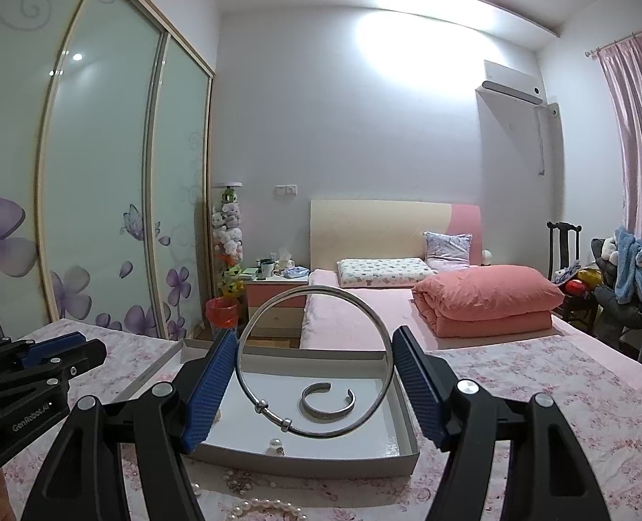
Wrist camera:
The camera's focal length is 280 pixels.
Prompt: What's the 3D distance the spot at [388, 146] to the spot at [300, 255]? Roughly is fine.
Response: ~116 centimeters

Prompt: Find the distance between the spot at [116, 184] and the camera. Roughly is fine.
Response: ~110 centimeters

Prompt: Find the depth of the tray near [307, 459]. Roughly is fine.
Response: ~19 centimeters

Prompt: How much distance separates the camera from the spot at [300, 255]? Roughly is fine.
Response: ~228 centimeters

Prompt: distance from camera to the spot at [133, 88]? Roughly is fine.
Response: ~107 centimeters

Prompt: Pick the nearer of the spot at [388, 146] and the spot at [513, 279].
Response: The spot at [513, 279]

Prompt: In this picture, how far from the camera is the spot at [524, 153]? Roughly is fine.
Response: ~209 centimeters

